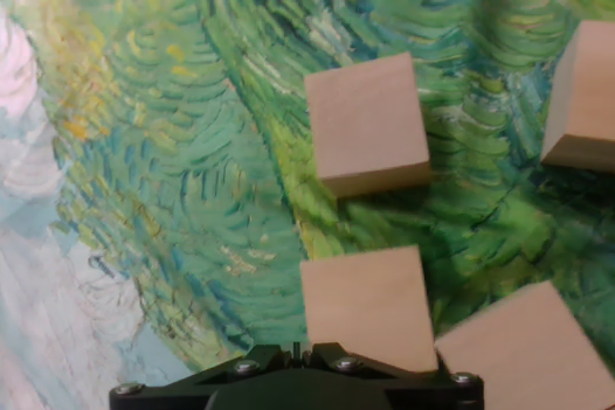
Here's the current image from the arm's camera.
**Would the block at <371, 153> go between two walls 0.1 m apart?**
yes

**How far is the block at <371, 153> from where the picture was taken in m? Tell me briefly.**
Somewhere near 0.270 m.

